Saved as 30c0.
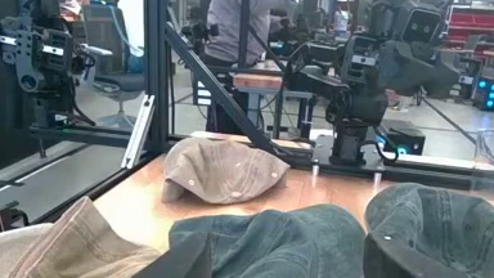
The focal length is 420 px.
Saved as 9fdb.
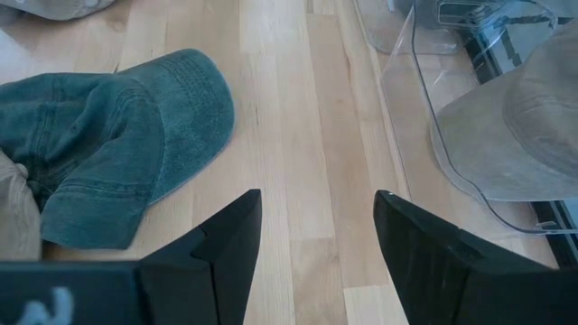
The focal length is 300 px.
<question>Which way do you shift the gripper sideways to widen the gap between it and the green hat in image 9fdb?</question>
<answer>right</answer>
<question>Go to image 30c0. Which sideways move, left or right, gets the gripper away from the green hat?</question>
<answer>left</answer>
